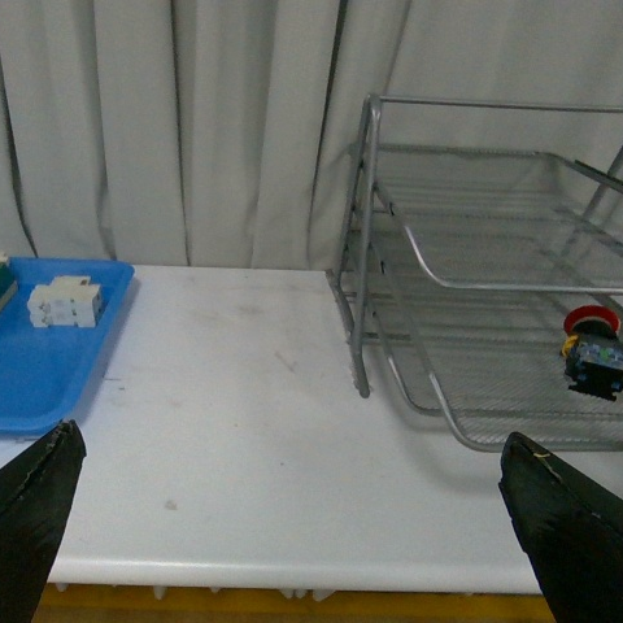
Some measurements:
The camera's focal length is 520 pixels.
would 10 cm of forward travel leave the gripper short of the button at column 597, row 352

yes

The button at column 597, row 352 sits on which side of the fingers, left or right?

right

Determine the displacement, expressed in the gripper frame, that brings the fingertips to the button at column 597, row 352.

25.5 cm right, 13.9 cm down, 23.4 cm forward

